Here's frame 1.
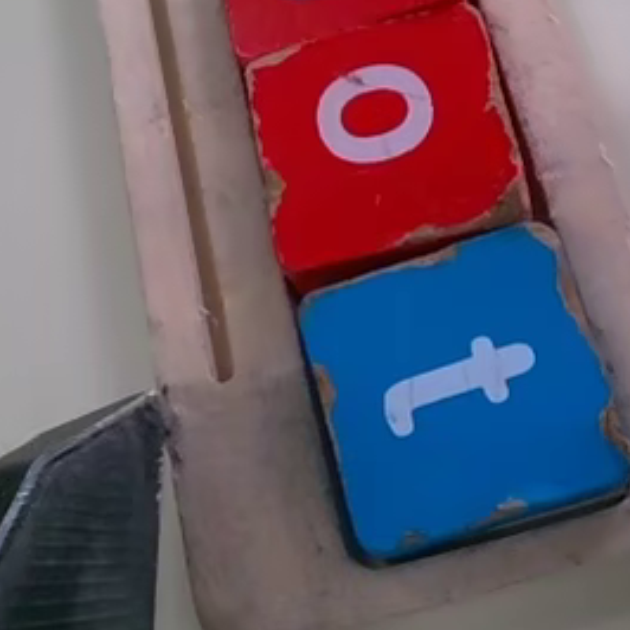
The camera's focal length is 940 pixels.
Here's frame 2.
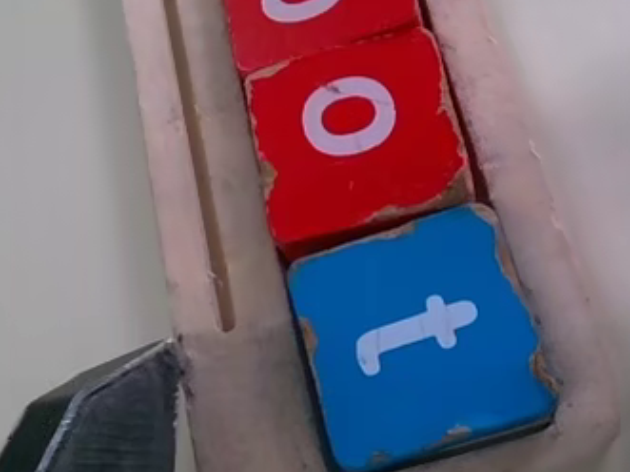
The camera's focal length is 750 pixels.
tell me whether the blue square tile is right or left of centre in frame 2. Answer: Right.
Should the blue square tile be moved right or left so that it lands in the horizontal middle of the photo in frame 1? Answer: Left.
